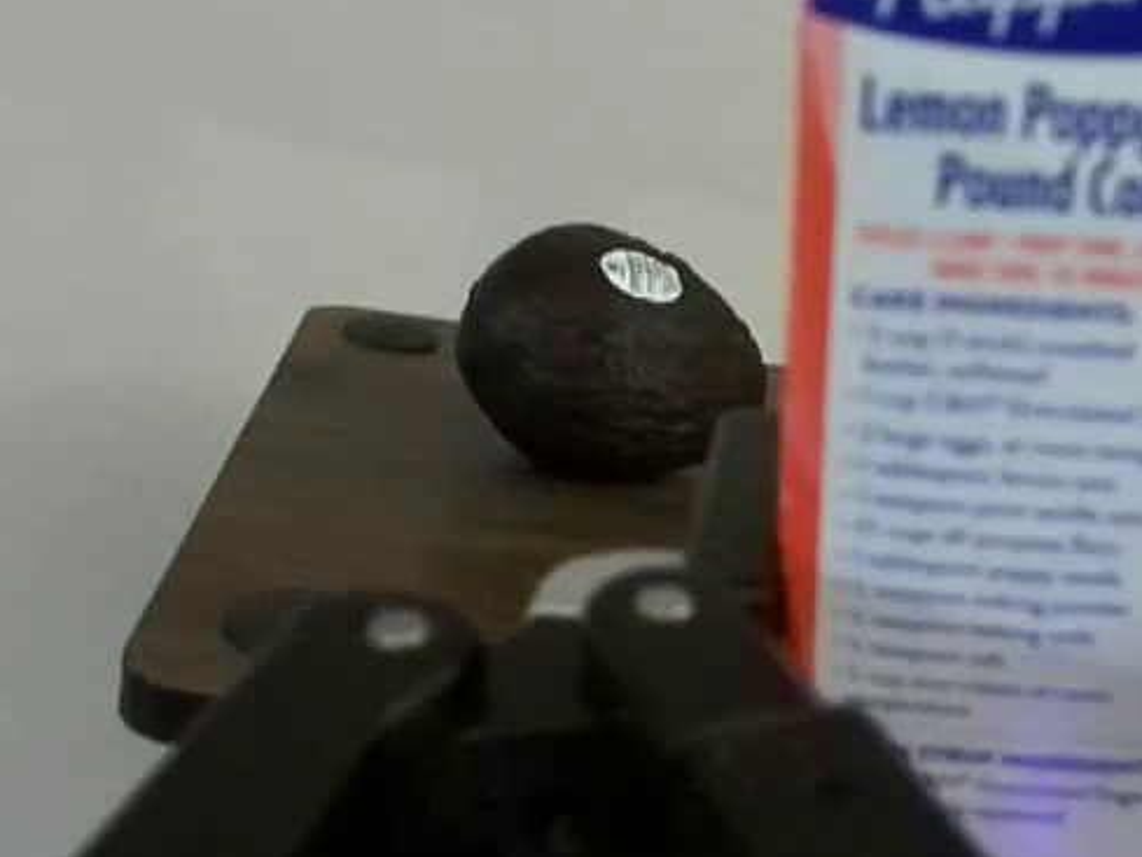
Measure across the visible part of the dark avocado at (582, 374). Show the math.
Real span ≈ 6.9 cm
Endpoints: (510, 445), (693, 268)
Apparent span = √((693 - 510)² + (445 - 268)²) = 255 px
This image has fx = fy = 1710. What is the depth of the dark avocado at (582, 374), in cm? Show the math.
Depth = focal length · real span / apparent span = 1710 · 6.9 / 255 = 46.3 cm
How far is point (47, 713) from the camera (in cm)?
75.7
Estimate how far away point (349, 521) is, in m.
0.416
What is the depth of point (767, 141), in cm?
71.8
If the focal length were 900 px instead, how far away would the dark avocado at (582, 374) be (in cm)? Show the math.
Depth = focal length · real span / apparent span = 900 · 6.9 / 255 = 24.4 cm
